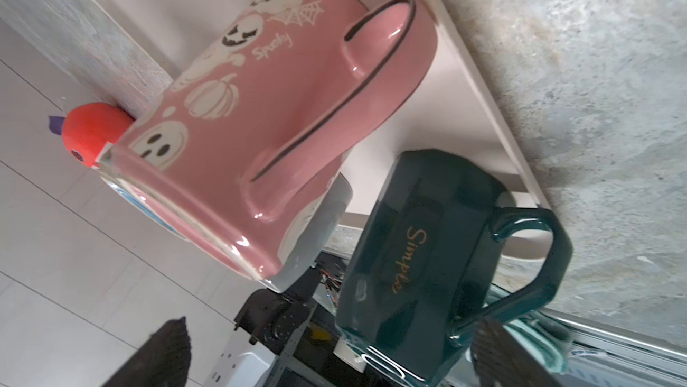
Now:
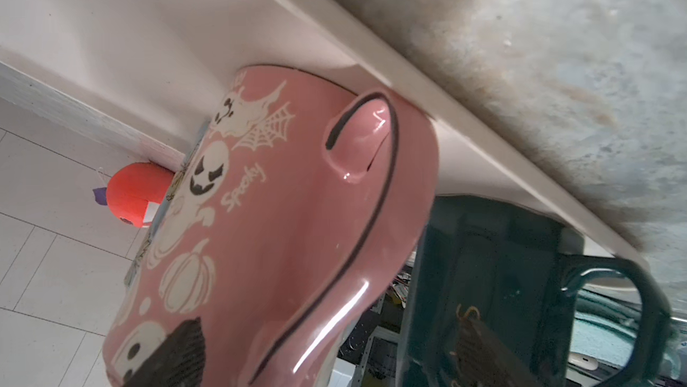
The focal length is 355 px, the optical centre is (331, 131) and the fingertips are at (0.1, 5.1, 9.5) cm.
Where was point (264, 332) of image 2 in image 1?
[271, 152]
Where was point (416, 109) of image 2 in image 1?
[427, 12]
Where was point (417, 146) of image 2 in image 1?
[420, 38]
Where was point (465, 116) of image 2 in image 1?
[459, 39]
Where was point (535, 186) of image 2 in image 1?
[499, 124]
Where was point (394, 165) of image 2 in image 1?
[398, 46]
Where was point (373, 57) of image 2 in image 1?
out of view
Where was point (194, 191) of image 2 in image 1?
[227, 44]
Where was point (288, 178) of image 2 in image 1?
[309, 52]
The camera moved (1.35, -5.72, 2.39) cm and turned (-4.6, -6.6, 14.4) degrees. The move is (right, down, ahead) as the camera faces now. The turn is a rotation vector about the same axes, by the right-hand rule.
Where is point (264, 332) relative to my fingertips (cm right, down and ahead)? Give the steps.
Same point in image 1: (271, 152)
Lens distortion: small
With the camera's turn undone = (271, 152) rotated by (4.6, 6.6, -14.4) degrees = (316, 133)
Parallax in y = 133 - 332 = -199 px
Pixels from centre = 133 - 131 = 2 px
Depth = (focal length × move down - pixels from centre × move ahead) / parallax = (355 × (-5.72) - 2 × 2.39) / (-199) = (-2030.6 - 4.78) / (-199) = -2035.38 / (-199) = 10.2 cm
Right of the camera ≈ -1.9 cm
Down from the camera ≈ 5.3 cm
From the fingertips = (right, down, depth) - fingertips = (-1.9, 5.3, 10.2) - (0.1, 5.1, 9.5) = (-2.0, 0.2, 0.7) cm
If I closed now, would that point be between the fingertips? yes
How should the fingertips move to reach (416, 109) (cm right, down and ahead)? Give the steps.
Same point in image 1: (427, 12)
Lens distortion: small
With the camera's turn undone = (427, 12) rotated by (4.6, 6.6, -14.4) degrees = (437, -52)
Parallax in y = -52 - 109 = -161 px
Pixels from centre = -52 - 131 = -183 px
Depth = (focal length × move down - pixels from centre × move ahead) / parallax = (355 × (-5.72) - (-183) × 2.39) / (-161) = (-2030.6 - (-437.37)) / (-161) = -1593.23 / (-161) = 9.9 cm
Right of the camera = (x - centre x) × depth / focal length = (416 - 331) × 9.9 / 355 = 2.4 cm
Down from the camera = (y - centre y) × depth / focal length = (109 - 131) × 9.9 / 355 = -0.6 cm
From the fingertips = (right, down, depth) - fingertips = (2.4, -0.6, 9.9) - (0.1, 5.1, 9.5) = (2.3, -5.7, 0.4) cm
If I closed now, would that point be between the fingertips? no
